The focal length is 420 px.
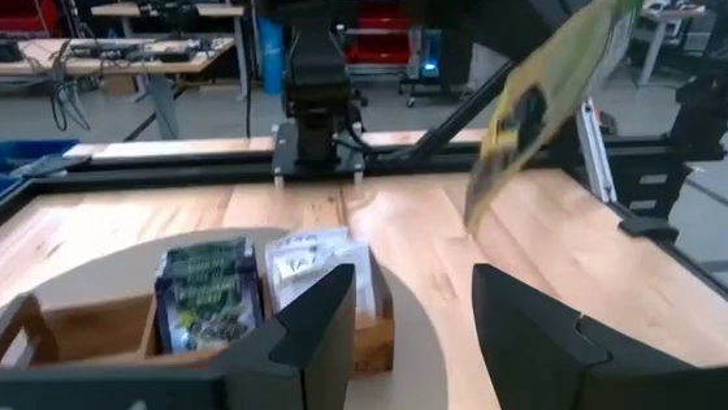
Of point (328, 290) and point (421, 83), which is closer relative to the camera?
point (328, 290)

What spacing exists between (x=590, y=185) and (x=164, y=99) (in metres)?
1.937

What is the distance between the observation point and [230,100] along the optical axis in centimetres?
344.4

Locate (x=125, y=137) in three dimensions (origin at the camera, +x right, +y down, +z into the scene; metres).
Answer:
(-1.572, -0.445, 2.819)

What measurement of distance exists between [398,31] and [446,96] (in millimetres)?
859

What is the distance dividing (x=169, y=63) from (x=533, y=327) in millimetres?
1829

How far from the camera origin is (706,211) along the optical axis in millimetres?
2152

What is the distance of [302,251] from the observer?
0.296 meters

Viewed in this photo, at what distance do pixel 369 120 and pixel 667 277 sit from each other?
112.45 inches

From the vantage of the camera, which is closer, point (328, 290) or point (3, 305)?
point (328, 290)

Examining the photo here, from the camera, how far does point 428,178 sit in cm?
58.7

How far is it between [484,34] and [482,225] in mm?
347

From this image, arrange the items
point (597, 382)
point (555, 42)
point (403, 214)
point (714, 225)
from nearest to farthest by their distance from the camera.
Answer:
point (597, 382) → point (555, 42) → point (403, 214) → point (714, 225)

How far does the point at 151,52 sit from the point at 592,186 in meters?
1.736

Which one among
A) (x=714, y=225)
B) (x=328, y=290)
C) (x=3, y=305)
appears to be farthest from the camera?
(x=714, y=225)

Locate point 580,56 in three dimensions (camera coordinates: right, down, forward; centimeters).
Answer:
(7.0, -4.8, 13.5)

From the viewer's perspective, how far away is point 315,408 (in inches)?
2.56

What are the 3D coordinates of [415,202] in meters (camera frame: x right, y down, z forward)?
(0.065, -0.003, 0.528)

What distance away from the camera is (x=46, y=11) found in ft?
11.787

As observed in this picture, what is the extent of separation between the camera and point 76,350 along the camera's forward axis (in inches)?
11.95

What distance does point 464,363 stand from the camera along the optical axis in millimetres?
307

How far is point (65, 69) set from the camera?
1.553 meters

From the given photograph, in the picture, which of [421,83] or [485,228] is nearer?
[485,228]
